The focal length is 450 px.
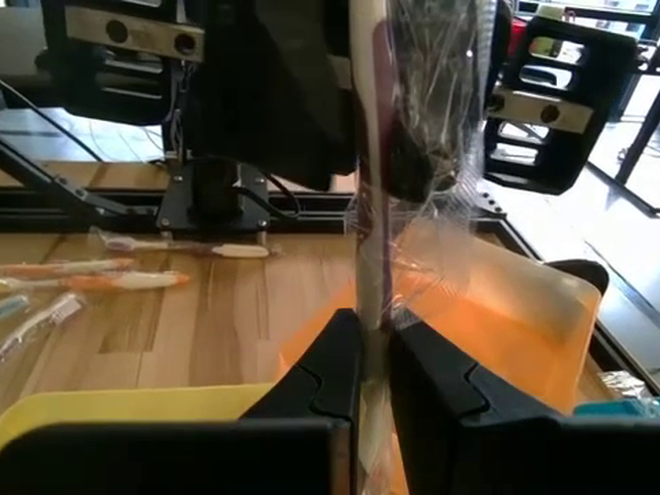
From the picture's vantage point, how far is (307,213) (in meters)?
0.558

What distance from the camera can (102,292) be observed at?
430 mm

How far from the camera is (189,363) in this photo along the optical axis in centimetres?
37.2

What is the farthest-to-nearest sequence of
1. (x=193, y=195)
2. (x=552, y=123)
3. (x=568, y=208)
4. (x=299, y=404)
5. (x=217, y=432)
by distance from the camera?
(x=568, y=208), (x=193, y=195), (x=552, y=123), (x=299, y=404), (x=217, y=432)

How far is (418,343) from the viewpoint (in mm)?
84

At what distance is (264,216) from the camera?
52.8 centimetres

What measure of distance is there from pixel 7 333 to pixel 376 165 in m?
0.414

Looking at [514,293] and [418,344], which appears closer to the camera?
[418,344]

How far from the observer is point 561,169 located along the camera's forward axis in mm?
167

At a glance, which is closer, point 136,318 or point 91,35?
point 91,35

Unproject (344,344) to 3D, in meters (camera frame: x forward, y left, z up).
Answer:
(0.082, -0.003, -0.018)

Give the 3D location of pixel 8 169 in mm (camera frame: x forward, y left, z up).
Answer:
(451, 326, 79)

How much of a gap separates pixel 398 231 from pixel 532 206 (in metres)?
2.735

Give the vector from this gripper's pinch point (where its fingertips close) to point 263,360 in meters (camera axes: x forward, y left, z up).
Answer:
(0.274, 0.069, -0.079)

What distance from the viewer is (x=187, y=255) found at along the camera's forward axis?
1.605 ft

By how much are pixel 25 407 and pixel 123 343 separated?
0.124 m

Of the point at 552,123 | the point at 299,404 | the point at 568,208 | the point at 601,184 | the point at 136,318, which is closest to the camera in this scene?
the point at 299,404

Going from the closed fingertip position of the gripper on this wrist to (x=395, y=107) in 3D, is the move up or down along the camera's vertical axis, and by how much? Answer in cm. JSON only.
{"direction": "up", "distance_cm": 4.4}

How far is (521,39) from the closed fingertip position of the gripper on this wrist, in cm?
11.2

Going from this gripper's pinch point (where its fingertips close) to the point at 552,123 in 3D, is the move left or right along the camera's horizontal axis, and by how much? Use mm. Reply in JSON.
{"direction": "right", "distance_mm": 68}

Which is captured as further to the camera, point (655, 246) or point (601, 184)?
point (601, 184)

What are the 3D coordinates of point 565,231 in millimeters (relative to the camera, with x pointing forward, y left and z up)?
(2335, -1249, 84)

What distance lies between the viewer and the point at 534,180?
0.173 metres

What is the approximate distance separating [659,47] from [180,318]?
2.739 m

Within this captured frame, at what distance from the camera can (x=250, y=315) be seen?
1.400 feet

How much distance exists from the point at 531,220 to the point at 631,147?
1019 millimetres

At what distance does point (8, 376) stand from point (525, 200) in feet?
8.874
